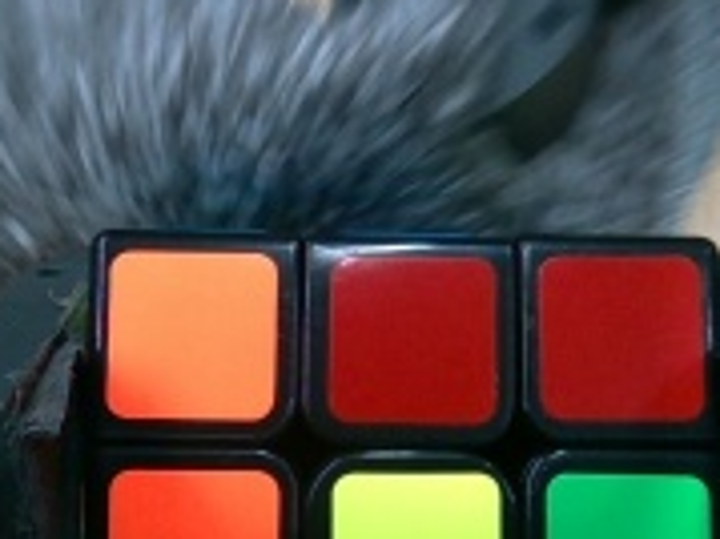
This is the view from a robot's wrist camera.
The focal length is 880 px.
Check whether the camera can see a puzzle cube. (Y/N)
Y

